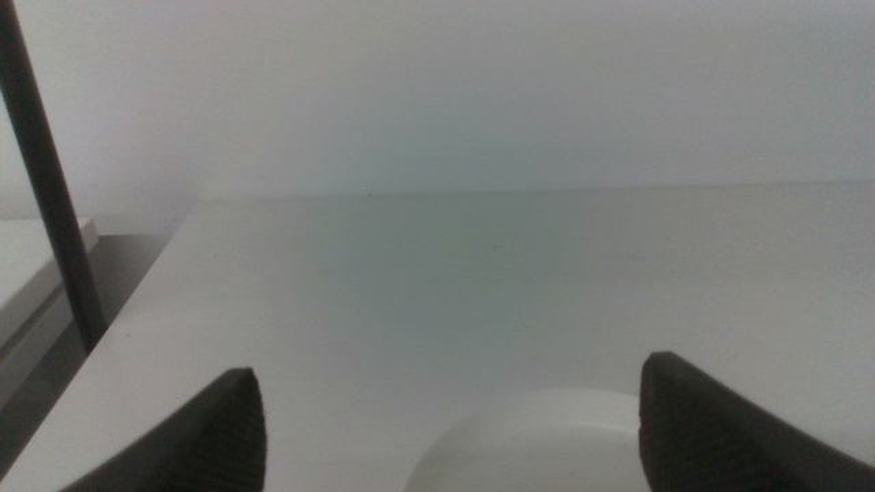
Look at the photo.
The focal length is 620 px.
<question>Move the jaws to point at the white bowl at (548, 438): how far each way?
A) right 6.0 cm, up 15.8 cm
B) right 6.0 cm, down 15.8 cm
C) left 6.0 cm, down 15.8 cm
D) left 6.0 cm, up 15.8 cm</question>
<answer>B</answer>
<question>you're the gripper. is the dark pole at (49, 178) less than 60 cm from your fingertips?
A) Yes
B) No</question>
<answer>A</answer>
<question>How far forward until the jaws are level with the white bowl at (548, 438)?
A) 44.4 cm
B) 19.3 cm
C) 29.3 cm
D) 12.7 cm</question>
<answer>B</answer>
